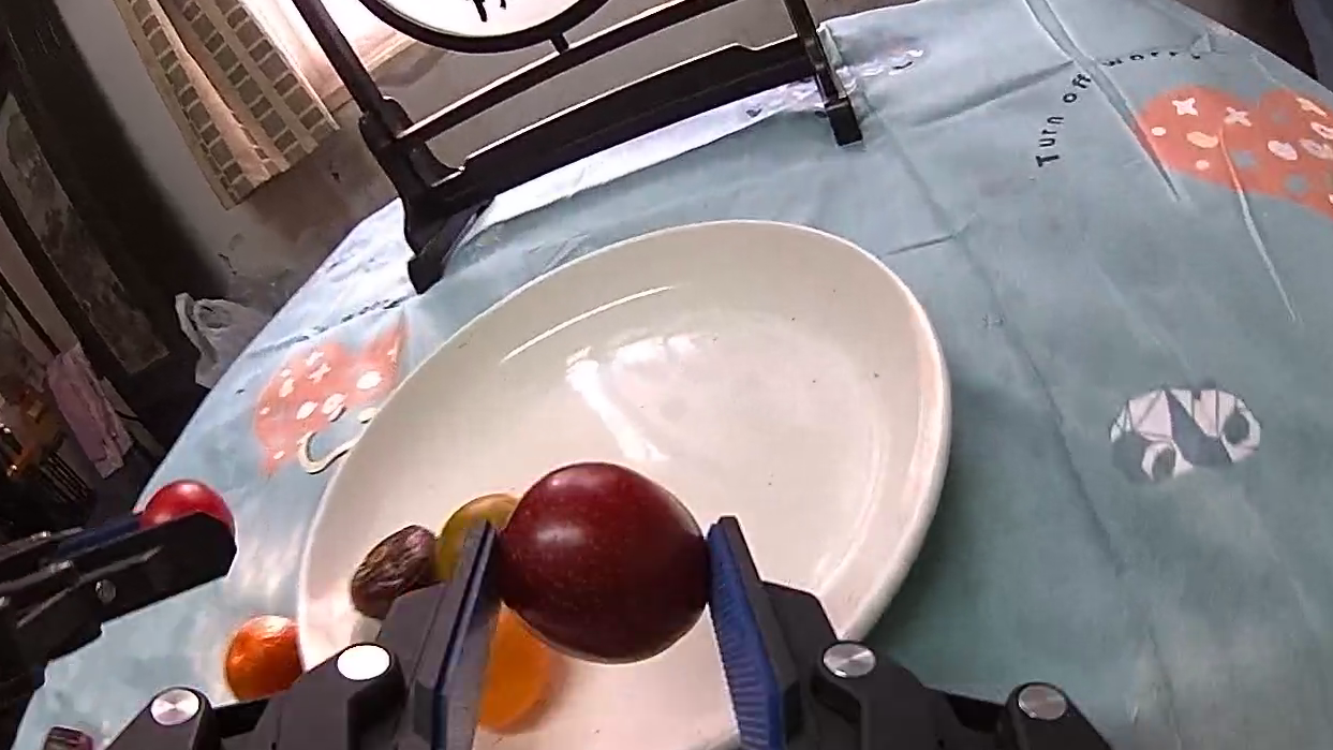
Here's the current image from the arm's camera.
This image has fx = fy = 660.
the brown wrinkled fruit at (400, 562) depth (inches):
9
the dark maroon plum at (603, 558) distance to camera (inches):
4
